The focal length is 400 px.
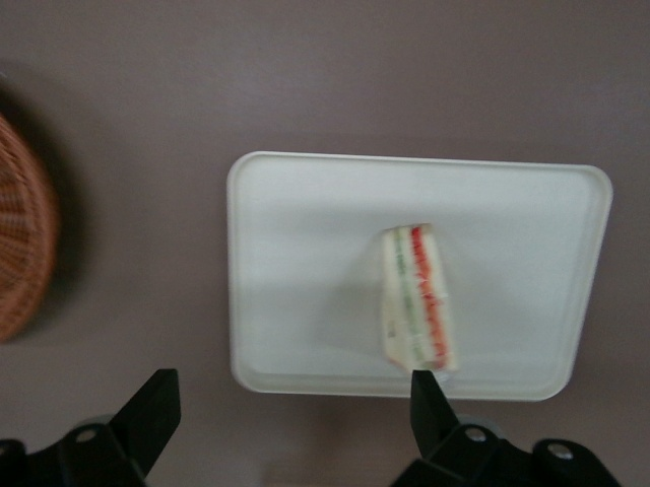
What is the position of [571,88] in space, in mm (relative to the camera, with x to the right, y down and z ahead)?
(226, -149, 363)

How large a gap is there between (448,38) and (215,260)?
30.9 cm

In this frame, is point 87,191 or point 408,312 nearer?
point 408,312

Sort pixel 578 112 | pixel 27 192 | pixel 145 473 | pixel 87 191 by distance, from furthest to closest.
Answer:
1. pixel 87 191
2. pixel 578 112
3. pixel 27 192
4. pixel 145 473

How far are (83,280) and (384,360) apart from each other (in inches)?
13.29

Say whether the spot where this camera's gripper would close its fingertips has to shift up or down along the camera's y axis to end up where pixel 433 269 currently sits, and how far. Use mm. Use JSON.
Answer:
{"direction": "up", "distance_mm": 33}

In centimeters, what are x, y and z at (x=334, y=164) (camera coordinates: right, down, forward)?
(0.7, -8.2, 38.3)

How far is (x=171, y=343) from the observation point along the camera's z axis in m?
0.439

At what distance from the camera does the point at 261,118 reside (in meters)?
0.373

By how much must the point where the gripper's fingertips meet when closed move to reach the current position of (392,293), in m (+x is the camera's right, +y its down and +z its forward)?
(0.077, -0.007, 0.232)

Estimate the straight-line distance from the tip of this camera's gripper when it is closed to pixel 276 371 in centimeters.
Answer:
29.9

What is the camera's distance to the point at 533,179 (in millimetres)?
385

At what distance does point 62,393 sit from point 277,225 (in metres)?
0.327

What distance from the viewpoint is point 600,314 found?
423 millimetres

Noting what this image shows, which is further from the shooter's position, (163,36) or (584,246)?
(584,246)

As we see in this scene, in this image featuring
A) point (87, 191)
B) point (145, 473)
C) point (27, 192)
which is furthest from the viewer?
point (87, 191)

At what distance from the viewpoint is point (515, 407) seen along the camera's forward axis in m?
0.456

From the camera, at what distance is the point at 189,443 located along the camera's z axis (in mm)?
476

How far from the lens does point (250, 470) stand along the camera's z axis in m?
0.486

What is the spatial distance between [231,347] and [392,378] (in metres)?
0.186

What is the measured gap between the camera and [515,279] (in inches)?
16.28

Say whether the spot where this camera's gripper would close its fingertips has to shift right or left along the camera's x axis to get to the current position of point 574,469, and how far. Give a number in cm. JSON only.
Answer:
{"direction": "right", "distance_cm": 6.8}

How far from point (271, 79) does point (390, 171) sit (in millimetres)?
141

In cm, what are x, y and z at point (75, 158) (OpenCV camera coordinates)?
(-24.7, -8.8, 38.3)

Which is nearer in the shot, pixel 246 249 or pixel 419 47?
pixel 419 47

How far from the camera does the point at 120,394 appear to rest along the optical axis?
0.457 meters

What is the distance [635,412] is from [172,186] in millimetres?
575
